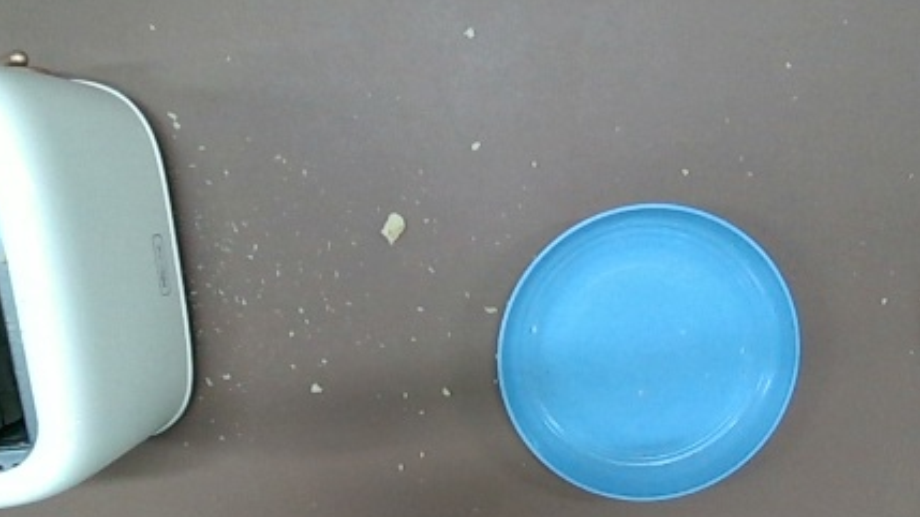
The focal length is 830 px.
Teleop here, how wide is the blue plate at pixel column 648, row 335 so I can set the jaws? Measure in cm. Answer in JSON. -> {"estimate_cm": 19.9}
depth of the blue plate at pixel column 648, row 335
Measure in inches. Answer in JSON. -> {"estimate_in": 22.1}
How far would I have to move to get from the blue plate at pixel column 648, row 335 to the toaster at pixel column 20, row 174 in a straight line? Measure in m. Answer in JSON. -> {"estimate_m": 0.376}
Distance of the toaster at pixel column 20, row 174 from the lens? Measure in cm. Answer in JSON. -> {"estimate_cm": 38.7}
